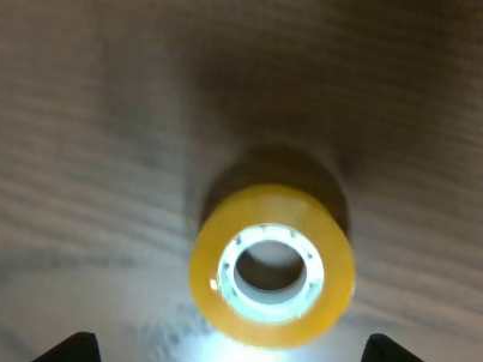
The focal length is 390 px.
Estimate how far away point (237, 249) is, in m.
0.129
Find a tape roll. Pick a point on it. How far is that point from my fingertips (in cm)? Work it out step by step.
Where the fingertips would meet: at (223, 353), depth: about 9.5 cm
Tape roll: at (270, 318), depth: about 13.4 cm
Forward = object depth - fingertip depth = 13.4 - 9.5 = 3.9 cm
Right of the fingertips: about 1.6 cm
Down from the fingertips: about 0.1 cm
Distance = sqrt(forward^2 + right^2 + down^2) = sqrt(3.9^2 + 1.6^2 + 0.1^2) = 4.2 cm
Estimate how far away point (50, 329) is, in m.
0.165
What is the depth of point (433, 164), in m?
0.133
